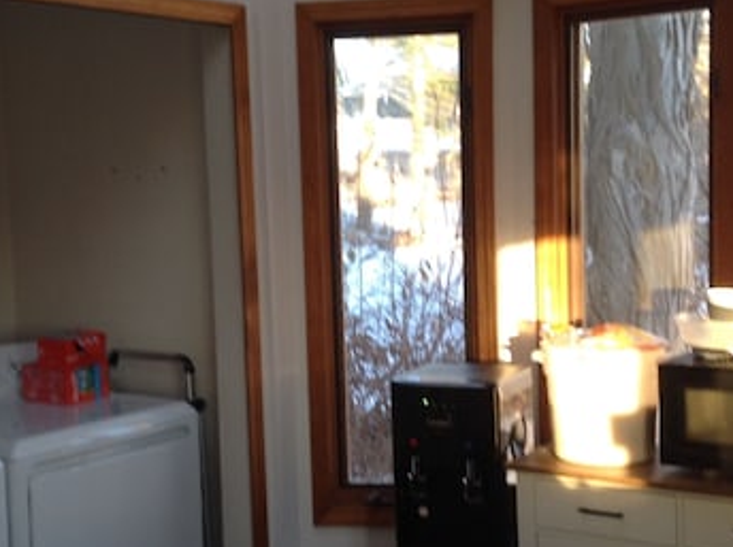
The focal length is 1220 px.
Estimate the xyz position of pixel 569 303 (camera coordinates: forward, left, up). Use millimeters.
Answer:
(3620, -597, -88)

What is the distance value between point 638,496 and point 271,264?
1283 mm

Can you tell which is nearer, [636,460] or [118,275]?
[636,460]

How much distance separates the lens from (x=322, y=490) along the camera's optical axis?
3820mm

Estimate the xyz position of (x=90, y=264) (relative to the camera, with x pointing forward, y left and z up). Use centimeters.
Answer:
(405, 92, 3)

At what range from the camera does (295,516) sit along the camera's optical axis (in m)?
3.81

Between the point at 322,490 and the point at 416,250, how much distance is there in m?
0.81

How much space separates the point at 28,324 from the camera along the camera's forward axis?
423cm

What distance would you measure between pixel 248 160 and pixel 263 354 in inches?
22.8

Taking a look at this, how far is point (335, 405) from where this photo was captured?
12.6 ft

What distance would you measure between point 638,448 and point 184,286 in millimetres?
1490

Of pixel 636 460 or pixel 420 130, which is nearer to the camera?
pixel 636 460

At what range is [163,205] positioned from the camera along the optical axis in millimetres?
3860

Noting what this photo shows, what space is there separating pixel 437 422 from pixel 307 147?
973mm

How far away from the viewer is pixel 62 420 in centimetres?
347

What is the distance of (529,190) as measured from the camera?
11.9 ft

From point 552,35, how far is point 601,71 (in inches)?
7.0

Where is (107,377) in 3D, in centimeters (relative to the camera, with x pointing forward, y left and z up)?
(388, 83, -33)

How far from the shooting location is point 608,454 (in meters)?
3.15

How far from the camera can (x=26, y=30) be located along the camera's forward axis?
13.6 ft
